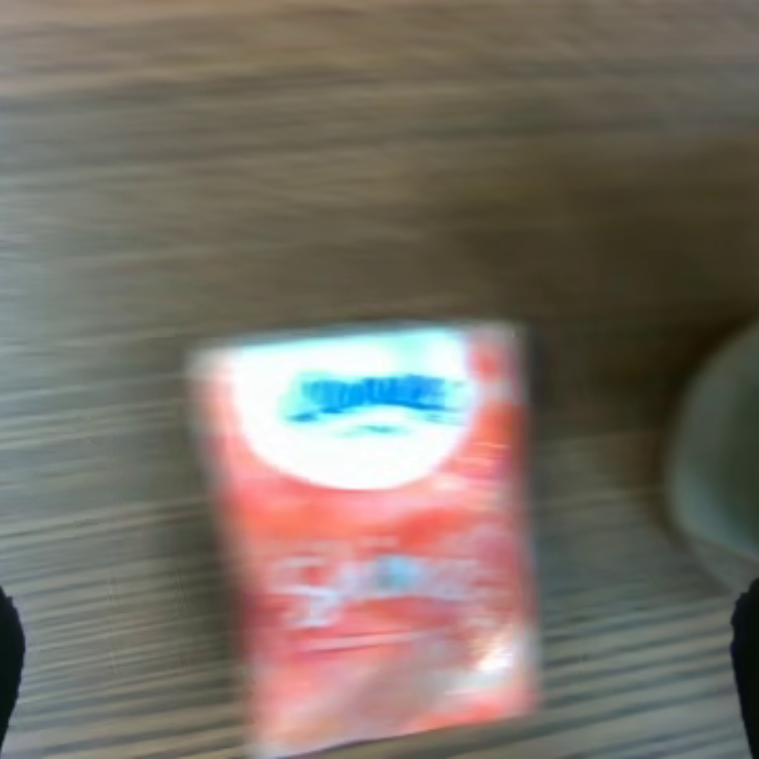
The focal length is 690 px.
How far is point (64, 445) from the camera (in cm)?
13.3
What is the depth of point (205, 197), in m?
0.13
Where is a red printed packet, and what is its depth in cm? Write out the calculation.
Position in the image: (361, 420)
Opposite edges: (230, 554), (523, 505)
Apparent size = √((523 − 230)² + (554 − 505)²) = 297 px
Real size ≈ 5.1 cm
Distance from the camera = focal length × real size / apparent size = 690 × 5.1 / 297 = 11.8 cm
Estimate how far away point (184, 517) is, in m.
0.14
